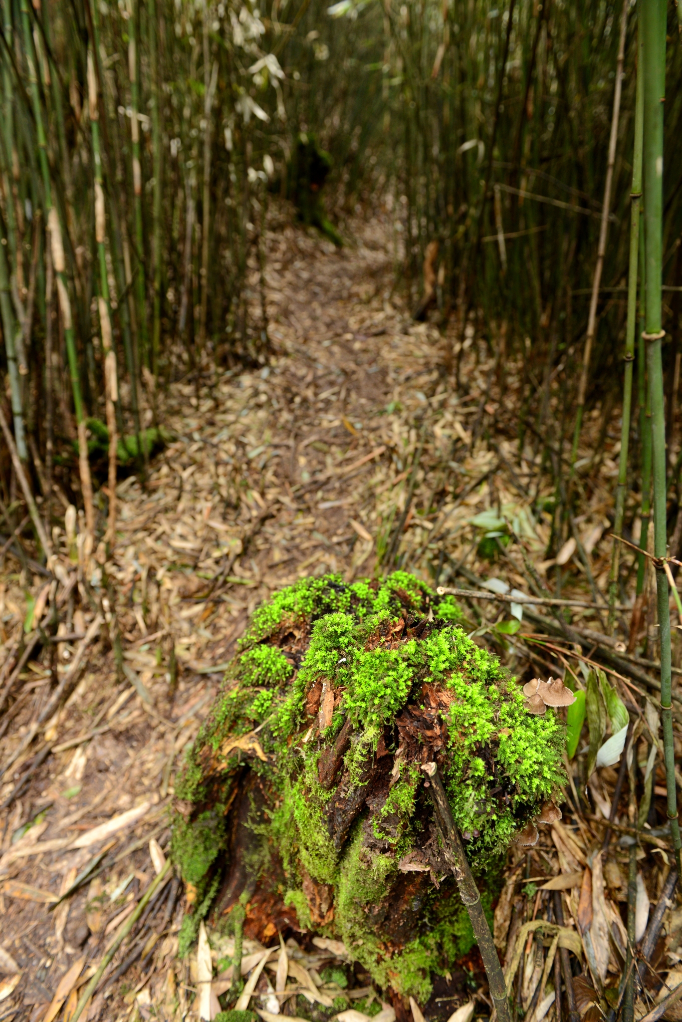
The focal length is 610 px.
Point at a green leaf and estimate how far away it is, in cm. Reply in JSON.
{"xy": [594, 719], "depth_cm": 55.0}
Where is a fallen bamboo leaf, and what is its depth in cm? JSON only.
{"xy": [599, 919], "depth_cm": 62.6}
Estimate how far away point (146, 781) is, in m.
0.891
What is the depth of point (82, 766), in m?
0.924
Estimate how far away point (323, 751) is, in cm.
54.1
